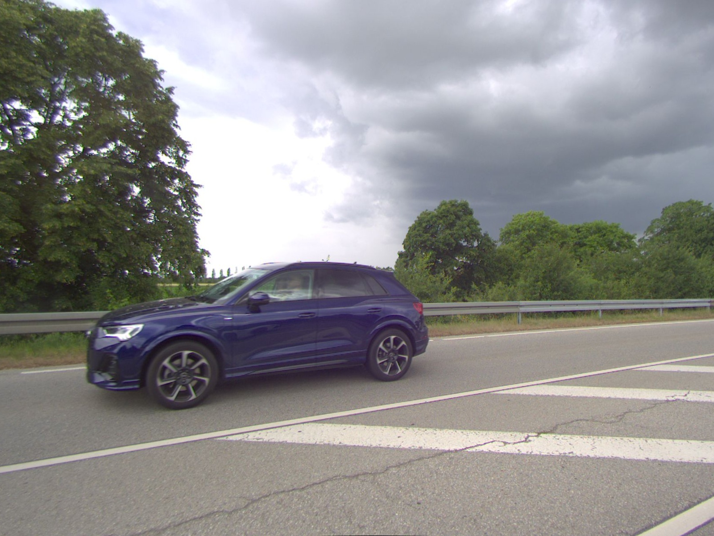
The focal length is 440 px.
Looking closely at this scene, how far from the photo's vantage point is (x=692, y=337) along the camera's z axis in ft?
34.0

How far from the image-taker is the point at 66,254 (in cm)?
1027

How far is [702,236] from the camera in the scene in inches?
1942

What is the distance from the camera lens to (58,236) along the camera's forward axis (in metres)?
10.2

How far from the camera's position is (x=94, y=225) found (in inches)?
427

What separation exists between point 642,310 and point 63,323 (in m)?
19.2

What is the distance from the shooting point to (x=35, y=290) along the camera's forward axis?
11.1m

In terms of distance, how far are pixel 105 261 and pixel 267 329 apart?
8461mm

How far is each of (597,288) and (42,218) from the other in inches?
738

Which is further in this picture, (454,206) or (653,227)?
(653,227)

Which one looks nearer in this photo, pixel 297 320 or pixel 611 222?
pixel 297 320

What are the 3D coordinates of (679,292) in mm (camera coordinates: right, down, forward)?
(15837, 1149, 20861)

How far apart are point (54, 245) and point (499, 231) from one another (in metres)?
45.3

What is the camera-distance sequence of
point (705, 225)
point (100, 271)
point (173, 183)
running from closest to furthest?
point (100, 271)
point (173, 183)
point (705, 225)

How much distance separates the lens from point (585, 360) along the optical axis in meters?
7.35

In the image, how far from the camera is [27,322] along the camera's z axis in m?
7.24

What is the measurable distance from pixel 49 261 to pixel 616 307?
1992 centimetres

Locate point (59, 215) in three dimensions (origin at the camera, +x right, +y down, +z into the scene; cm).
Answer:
(-665, -112, 1016)

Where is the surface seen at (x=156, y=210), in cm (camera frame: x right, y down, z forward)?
(-581, -160, 1306)

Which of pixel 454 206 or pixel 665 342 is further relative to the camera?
pixel 454 206

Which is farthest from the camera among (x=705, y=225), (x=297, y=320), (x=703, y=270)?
(x=705, y=225)

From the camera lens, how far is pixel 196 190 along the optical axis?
1465cm

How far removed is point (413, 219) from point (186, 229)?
30.7 meters
